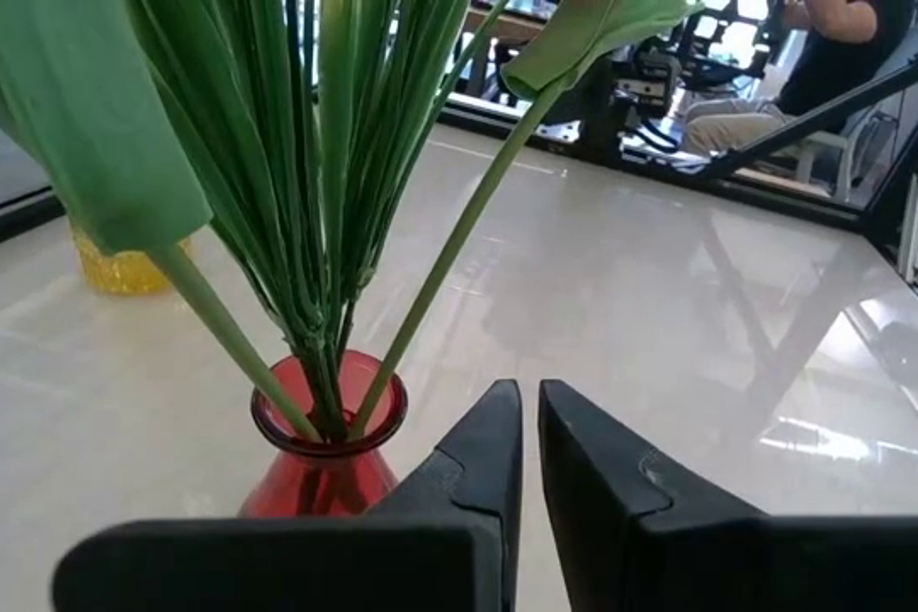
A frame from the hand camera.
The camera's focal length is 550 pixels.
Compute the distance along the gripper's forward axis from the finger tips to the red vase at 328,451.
Roughly 0.031 metres ahead of the tips.

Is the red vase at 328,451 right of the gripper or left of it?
I'd say left.

